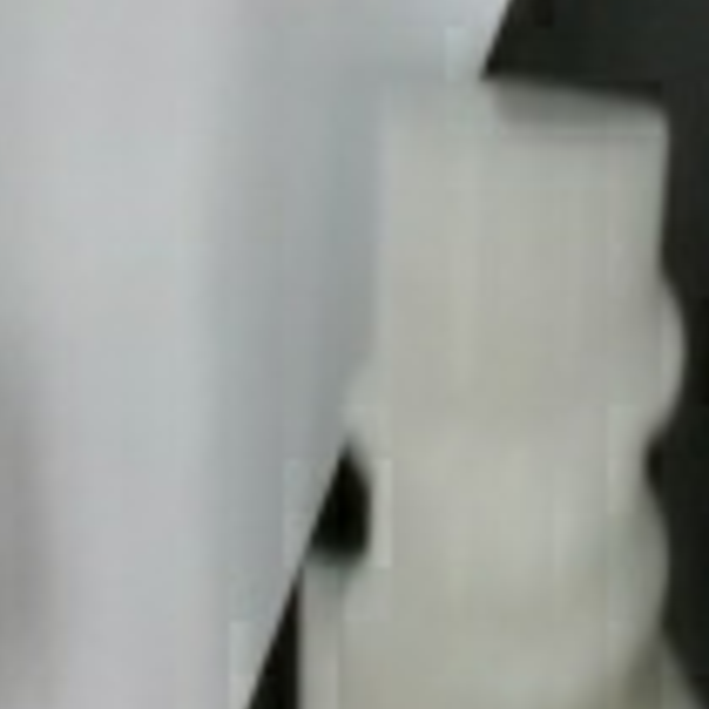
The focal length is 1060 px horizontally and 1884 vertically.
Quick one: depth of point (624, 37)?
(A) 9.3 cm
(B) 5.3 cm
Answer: (A) 9.3 cm
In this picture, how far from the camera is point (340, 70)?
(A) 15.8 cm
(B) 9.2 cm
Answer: (B) 9.2 cm
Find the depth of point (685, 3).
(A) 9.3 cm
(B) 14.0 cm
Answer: (A) 9.3 cm
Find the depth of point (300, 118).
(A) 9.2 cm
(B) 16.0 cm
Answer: (A) 9.2 cm
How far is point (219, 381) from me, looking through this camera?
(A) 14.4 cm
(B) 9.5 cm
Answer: (B) 9.5 cm
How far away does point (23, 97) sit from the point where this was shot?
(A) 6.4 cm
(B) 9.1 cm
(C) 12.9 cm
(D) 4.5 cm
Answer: (B) 9.1 cm
